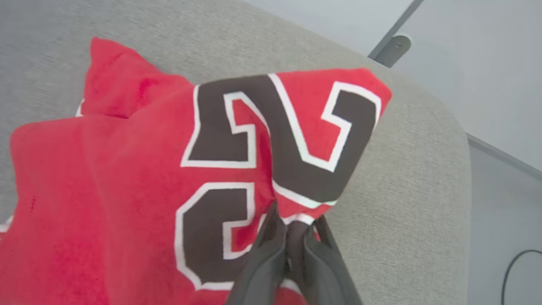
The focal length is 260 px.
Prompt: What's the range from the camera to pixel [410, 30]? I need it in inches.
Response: 18.0 inches

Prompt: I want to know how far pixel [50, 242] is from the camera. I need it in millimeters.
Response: 153 millimeters

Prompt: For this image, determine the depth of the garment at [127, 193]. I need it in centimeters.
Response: 13.4 centimeters

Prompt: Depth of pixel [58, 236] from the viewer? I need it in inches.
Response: 6.0 inches

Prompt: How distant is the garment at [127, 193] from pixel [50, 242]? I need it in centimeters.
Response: 6.7 centimeters

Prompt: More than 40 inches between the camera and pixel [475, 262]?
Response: no

